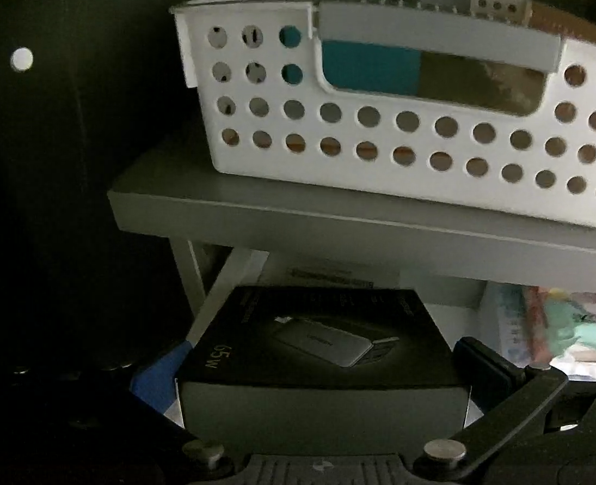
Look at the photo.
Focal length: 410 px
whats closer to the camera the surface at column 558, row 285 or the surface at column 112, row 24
the surface at column 558, row 285
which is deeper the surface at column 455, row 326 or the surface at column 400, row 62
the surface at column 455, row 326
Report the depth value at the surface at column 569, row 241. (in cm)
15.1cm
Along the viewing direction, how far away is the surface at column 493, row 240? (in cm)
15.6cm
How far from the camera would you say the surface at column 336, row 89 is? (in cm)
14.9cm
